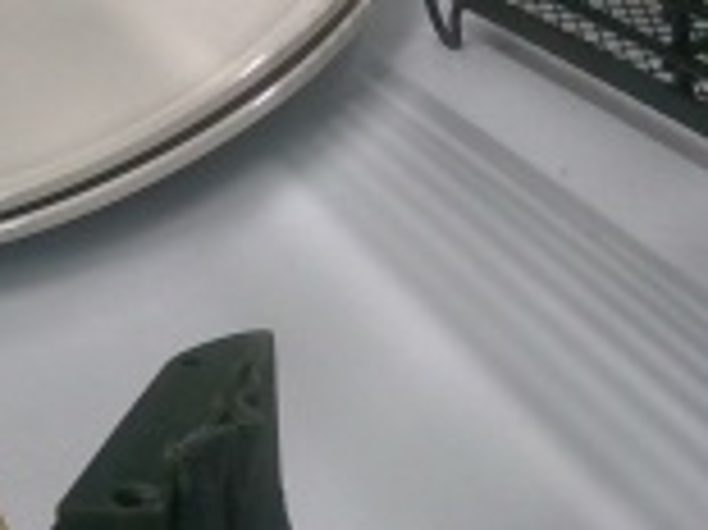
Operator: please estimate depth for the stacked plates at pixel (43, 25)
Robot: ~311 mm
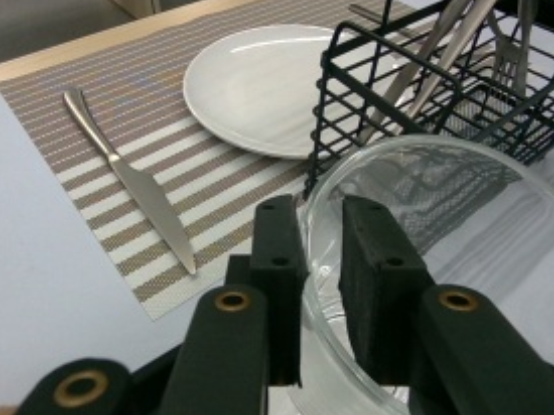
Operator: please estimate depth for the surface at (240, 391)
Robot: ~53 mm
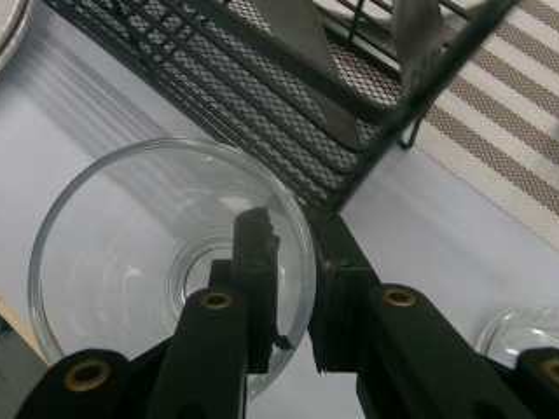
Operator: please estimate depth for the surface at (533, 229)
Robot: ~197 mm
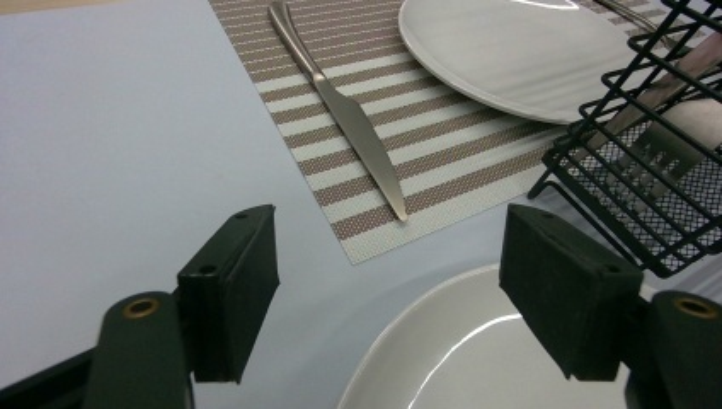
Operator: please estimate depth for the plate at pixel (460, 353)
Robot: ~153 mm
